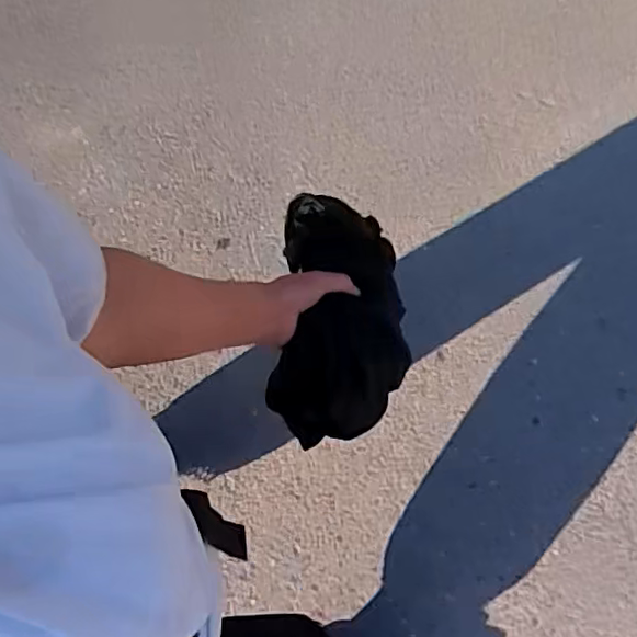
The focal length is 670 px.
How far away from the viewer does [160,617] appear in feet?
0.874

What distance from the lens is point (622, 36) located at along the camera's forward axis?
186.0 cm

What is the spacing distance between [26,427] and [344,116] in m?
1.530

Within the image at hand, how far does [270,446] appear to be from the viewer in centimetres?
134.6

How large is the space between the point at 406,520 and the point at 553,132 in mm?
1012

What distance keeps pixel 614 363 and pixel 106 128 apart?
49.69 inches

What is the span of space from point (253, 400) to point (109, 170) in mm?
643

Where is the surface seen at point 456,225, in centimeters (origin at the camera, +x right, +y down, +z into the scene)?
(31.8, -21.6, 159.6)

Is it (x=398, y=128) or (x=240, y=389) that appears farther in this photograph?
(x=398, y=128)

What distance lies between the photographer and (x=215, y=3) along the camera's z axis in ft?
6.186

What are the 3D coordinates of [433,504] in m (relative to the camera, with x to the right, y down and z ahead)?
(0.223, 0.364, 1.323)

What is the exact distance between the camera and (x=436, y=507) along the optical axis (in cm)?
132.2

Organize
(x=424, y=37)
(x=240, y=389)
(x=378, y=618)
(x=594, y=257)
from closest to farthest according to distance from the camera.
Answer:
(x=378, y=618)
(x=240, y=389)
(x=594, y=257)
(x=424, y=37)

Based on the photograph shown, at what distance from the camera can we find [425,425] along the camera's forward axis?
1.386 meters

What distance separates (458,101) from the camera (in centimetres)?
169.7

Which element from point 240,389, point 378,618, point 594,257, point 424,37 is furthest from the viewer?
point 424,37

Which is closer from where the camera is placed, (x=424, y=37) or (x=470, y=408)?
(x=470, y=408)

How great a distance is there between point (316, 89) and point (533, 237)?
2.081 feet

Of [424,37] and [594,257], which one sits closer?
[594,257]

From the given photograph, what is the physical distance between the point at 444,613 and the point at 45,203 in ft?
3.897

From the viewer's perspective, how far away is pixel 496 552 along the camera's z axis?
1293mm

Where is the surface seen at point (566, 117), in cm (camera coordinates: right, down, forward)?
(60.7, -49.3, 171.9)

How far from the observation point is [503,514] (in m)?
1.321
